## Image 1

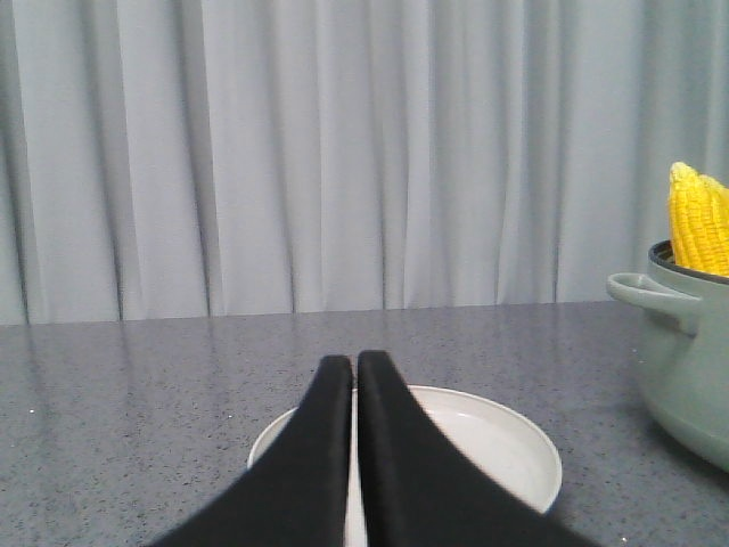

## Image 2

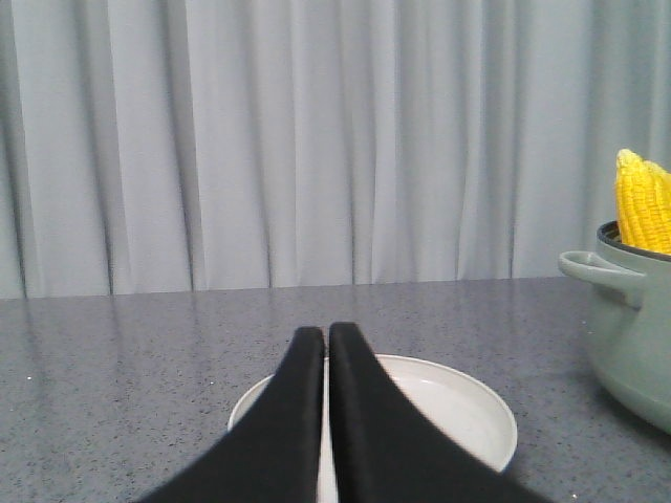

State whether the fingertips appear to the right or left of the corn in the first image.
left
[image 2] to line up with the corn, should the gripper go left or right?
right
